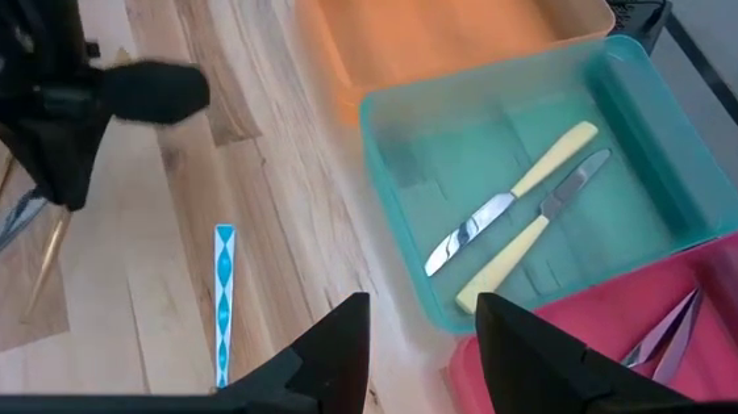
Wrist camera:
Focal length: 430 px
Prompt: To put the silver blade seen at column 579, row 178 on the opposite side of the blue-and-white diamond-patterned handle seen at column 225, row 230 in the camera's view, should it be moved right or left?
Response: Left.

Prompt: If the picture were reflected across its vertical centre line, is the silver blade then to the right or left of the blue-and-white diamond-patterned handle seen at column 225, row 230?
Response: Left.

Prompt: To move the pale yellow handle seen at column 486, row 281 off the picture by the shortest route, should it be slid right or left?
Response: Right.

